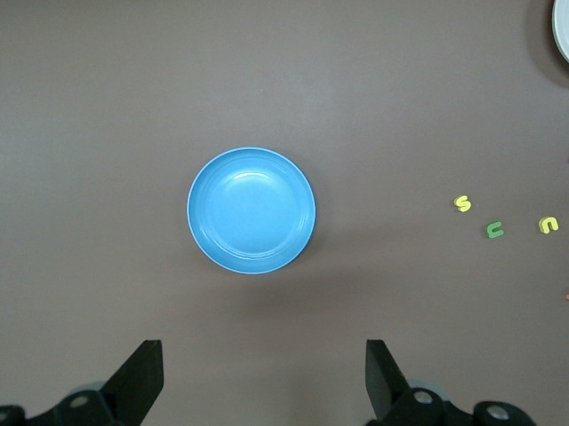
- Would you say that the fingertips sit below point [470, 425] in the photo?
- No.
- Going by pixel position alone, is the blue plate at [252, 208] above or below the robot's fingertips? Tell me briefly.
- The blue plate at [252, 208] appears above the robot's fingertips in the 2D image.
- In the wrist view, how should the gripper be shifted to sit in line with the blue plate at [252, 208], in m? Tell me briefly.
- Correction is 0.046 m to the left and 0.042 m up.
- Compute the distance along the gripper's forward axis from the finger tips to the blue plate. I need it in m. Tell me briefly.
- Looks like 0.389 m.
